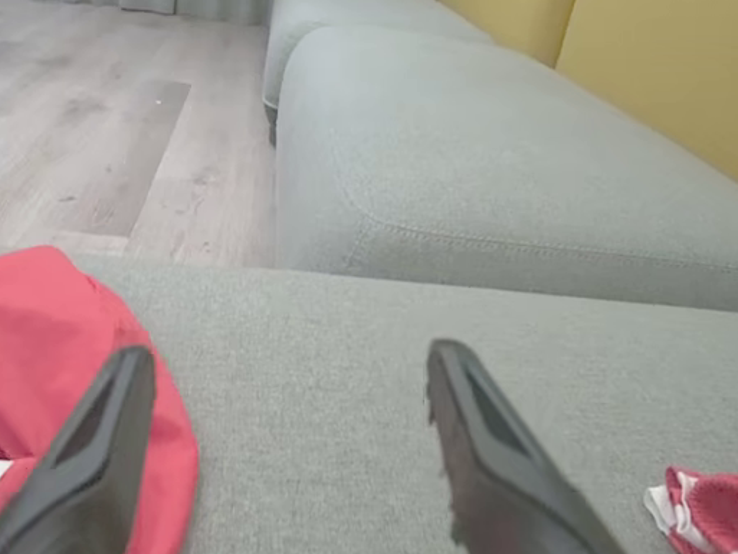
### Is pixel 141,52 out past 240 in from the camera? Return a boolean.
false

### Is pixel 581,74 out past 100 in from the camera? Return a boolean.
false

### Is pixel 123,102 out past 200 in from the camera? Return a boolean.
false

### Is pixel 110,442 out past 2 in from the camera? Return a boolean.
true

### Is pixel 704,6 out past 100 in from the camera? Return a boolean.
false

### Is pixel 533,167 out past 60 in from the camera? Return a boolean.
false

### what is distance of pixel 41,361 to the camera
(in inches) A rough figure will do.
~10 in

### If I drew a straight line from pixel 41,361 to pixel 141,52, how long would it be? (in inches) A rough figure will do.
~103 in

